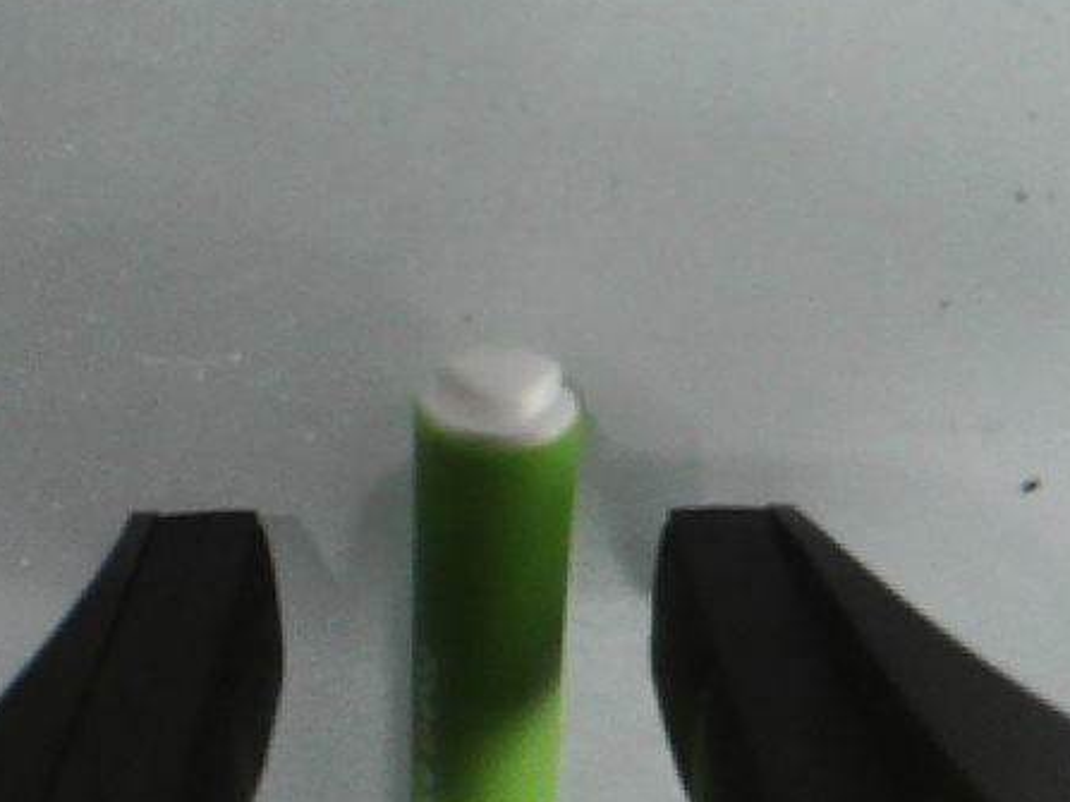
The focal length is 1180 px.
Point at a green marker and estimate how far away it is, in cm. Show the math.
Position in the image: (494, 602)
Endpoints: (411, 606), (564, 608)
Apparent size = √((564 - 411)² + (608 - 606)²) = 153 px
True size ≈ 1.6 cm
Depth = focal length × true size / apparent size = 1180 × 1.6 / 153 = 12.3 cm
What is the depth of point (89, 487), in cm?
12.5
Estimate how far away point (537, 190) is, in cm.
11.7
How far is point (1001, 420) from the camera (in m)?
0.127
